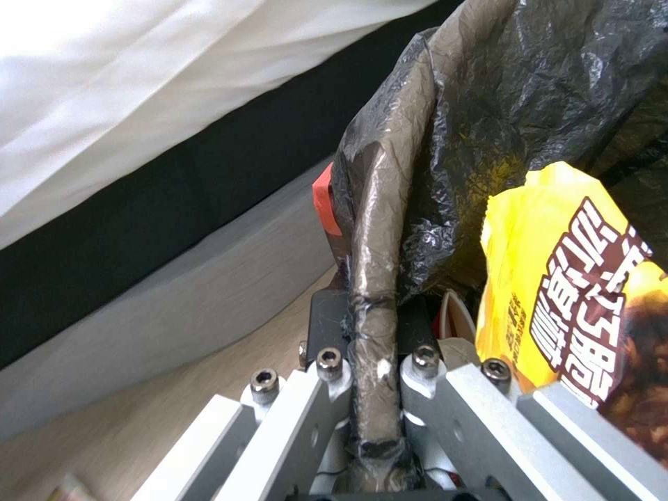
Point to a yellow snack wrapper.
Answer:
(570, 280)

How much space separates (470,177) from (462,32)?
0.04 metres

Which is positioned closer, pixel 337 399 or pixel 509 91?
pixel 337 399

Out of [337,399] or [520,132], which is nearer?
[337,399]

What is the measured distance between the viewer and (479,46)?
12.9cm

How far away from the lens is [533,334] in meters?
0.12

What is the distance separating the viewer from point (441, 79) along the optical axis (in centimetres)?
12.3

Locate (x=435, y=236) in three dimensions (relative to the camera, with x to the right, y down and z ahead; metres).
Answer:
(0.038, -0.005, 0.126)

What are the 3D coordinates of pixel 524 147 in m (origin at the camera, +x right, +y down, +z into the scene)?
(0.076, -0.032, 0.134)

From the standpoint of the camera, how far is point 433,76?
0.401 feet

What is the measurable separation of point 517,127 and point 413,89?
4.8 cm

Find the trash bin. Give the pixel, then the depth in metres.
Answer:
(376, 280), 0.105 metres

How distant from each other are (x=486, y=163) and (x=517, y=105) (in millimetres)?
22

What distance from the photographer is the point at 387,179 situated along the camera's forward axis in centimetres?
11.1

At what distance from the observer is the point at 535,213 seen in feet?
0.37

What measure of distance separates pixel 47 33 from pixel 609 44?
0.32 metres

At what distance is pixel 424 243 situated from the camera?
0.13 m

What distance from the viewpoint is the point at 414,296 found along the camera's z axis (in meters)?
0.12
